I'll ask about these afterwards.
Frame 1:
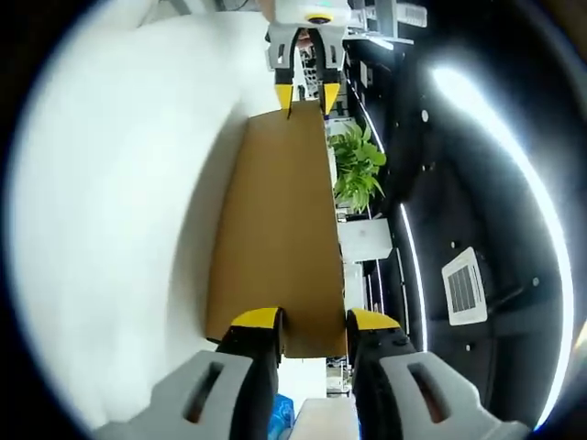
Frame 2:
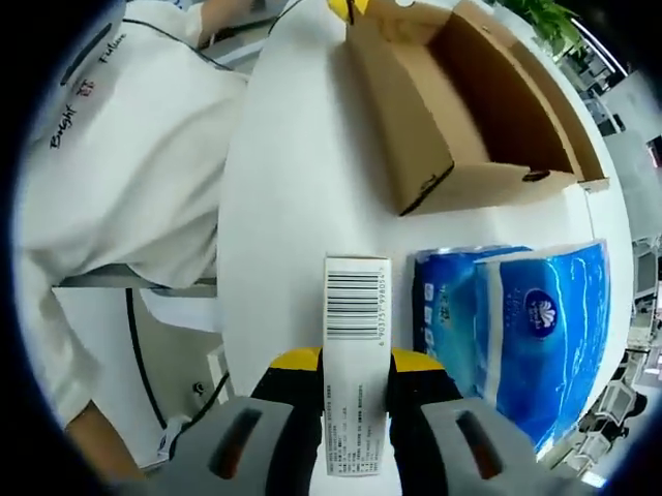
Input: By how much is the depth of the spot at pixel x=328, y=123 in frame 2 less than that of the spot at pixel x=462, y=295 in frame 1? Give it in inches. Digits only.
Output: 65.0
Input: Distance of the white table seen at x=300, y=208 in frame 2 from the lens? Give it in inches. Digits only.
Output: 6.8
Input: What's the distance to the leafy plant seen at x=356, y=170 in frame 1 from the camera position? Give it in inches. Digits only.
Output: 28.4
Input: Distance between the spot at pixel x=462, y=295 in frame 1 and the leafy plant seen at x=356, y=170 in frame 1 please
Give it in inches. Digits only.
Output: 97.3
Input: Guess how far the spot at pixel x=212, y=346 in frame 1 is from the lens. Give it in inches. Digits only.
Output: 5.0
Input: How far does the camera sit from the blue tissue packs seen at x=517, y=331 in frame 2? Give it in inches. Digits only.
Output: 2.5
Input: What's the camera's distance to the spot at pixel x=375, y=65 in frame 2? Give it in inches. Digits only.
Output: 5.5
